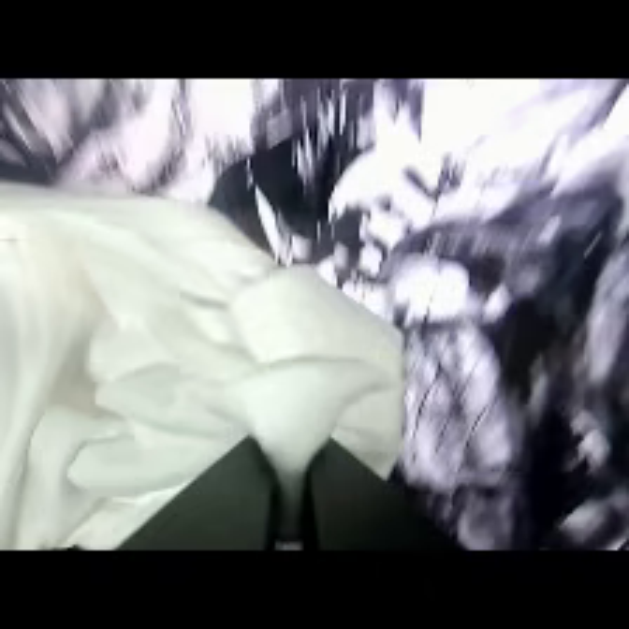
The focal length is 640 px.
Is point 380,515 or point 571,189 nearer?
point 380,515

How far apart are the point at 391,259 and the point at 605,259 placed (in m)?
0.101

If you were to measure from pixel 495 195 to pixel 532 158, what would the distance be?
0.022 metres

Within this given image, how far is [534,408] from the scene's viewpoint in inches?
13.37

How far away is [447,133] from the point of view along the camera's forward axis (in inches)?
12.03

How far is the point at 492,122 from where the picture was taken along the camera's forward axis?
11.76 inches

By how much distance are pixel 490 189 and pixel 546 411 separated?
0.120 metres

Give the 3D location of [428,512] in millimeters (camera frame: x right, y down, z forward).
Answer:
(87, 93, 365)

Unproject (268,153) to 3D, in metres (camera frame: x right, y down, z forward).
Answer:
(-0.003, -0.101, 0.331)

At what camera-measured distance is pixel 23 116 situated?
0.356 metres

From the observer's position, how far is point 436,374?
1.140 feet

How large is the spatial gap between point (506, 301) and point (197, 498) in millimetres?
232

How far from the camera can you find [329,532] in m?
0.130

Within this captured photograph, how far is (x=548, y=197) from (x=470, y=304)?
63mm

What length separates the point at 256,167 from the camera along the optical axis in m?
0.335

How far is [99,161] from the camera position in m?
0.356

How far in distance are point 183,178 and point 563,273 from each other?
0.658 feet

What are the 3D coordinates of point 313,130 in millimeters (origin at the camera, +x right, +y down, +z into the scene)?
(19, -109, 321)

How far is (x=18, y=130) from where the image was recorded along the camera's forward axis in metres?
0.360

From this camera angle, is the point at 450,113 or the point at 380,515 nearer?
the point at 380,515
